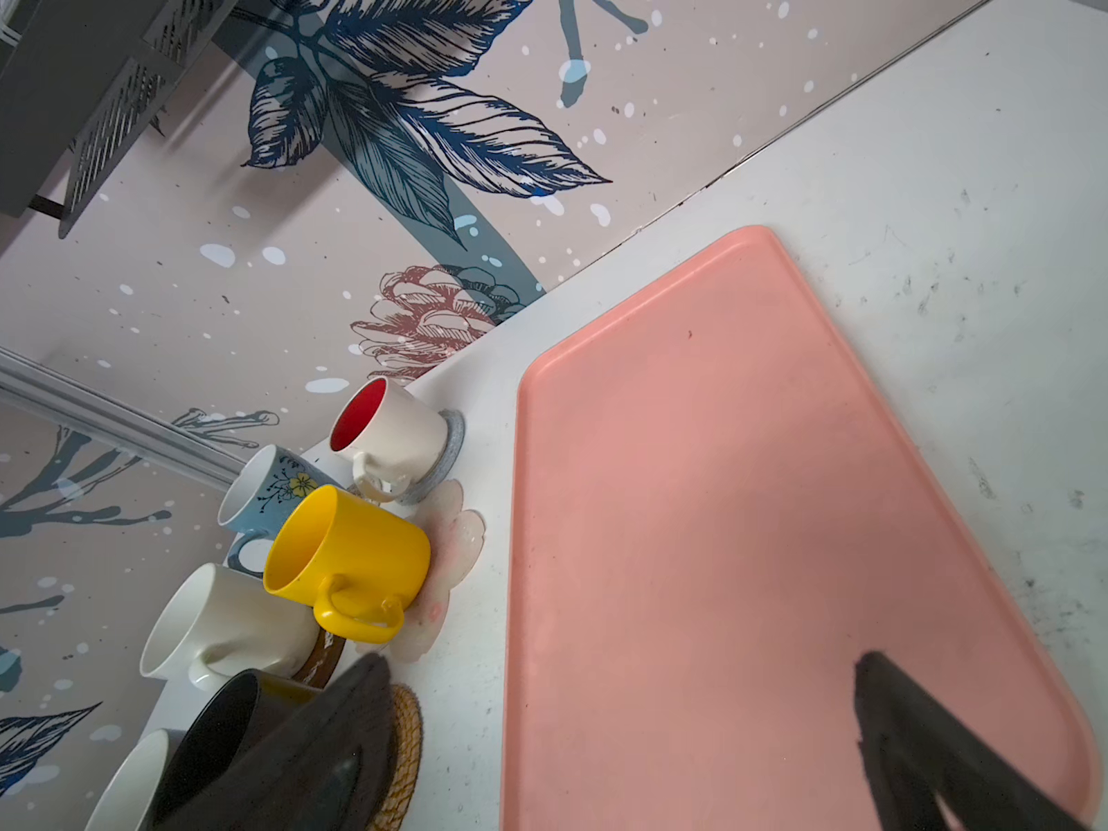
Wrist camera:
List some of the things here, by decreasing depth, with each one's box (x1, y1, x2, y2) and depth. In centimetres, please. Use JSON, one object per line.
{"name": "gray coaster", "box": [396, 410, 465, 505], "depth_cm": 48.8}
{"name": "light blue floral mug", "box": [217, 445, 334, 578], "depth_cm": 45.1}
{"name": "white mug", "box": [330, 377, 449, 502], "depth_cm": 44.7}
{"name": "pink flower-shaped coaster", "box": [353, 480, 485, 663], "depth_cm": 42.0}
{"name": "white mug", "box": [140, 564, 319, 692], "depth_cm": 36.9}
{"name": "yellow mug", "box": [263, 485, 431, 643], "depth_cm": 35.4}
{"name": "woven coaster", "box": [368, 685, 422, 831], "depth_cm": 33.5}
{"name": "white mug", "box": [85, 729, 184, 831], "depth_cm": 33.5}
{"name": "black mug", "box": [154, 669, 321, 823], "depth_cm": 29.6}
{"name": "pink tray", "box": [501, 228, 1100, 831], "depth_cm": 28.8}

